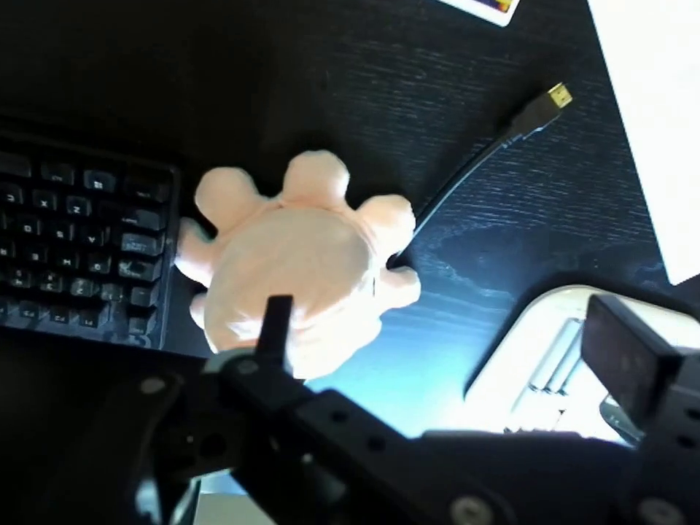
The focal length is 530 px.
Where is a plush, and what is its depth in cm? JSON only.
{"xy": [301, 246], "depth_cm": 31.9}
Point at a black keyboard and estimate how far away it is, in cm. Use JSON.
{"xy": [26, 230], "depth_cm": 33.2}
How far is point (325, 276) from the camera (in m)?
0.31
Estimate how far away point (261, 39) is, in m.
0.32
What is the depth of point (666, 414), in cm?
9.3
